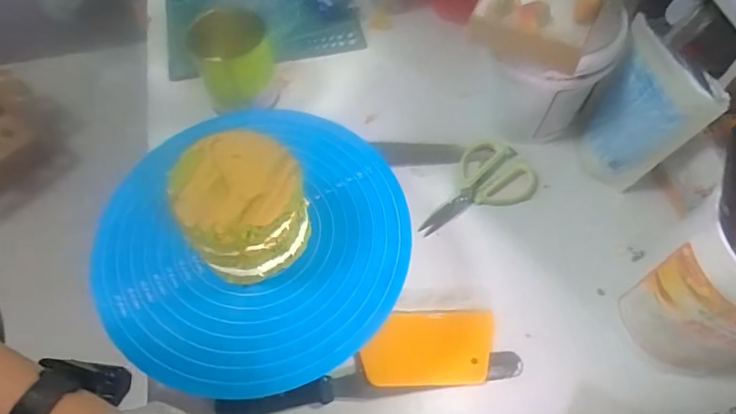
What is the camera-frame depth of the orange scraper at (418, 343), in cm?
55.1
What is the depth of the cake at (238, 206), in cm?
44.2
